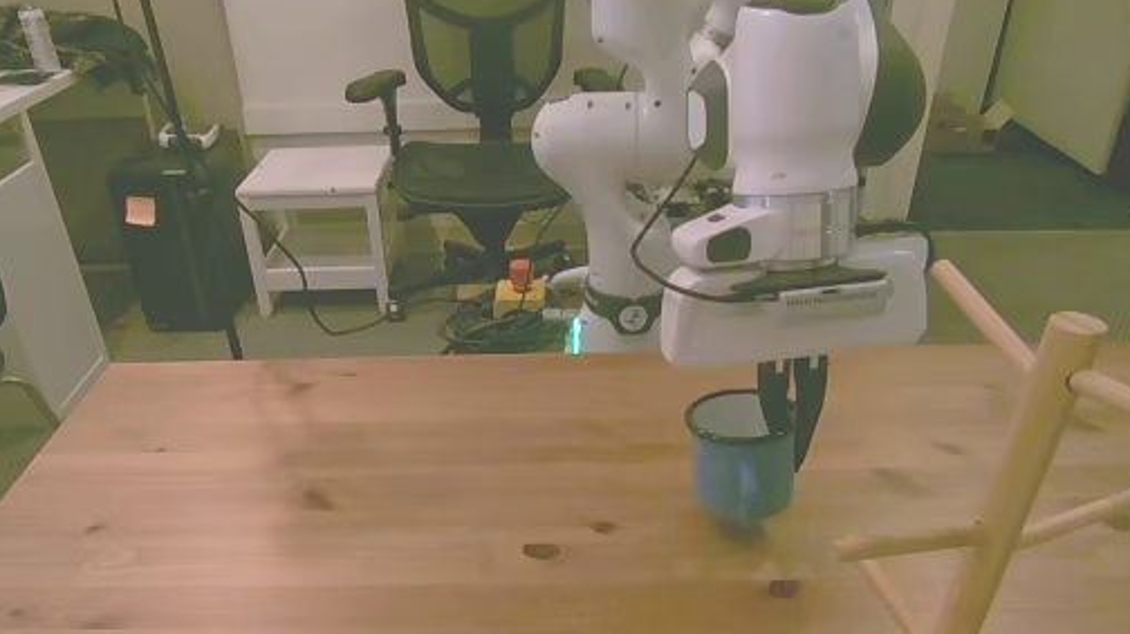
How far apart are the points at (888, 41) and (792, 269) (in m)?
0.21
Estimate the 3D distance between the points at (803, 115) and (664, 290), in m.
0.15
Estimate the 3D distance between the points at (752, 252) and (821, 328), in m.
0.09
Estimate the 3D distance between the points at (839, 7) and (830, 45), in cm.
2.7
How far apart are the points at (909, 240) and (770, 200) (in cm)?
12.7
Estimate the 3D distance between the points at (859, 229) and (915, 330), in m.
0.09
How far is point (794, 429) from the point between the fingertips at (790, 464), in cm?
3.3
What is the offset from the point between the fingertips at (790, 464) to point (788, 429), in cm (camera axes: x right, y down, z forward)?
-0.9, -2.9, -2.2
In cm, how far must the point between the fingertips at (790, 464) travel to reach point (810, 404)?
5.6
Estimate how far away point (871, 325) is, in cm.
66.4
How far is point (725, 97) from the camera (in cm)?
64.6
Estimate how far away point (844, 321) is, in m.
0.66
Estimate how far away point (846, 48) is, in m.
0.58
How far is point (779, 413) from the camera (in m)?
0.69
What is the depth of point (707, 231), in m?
0.63
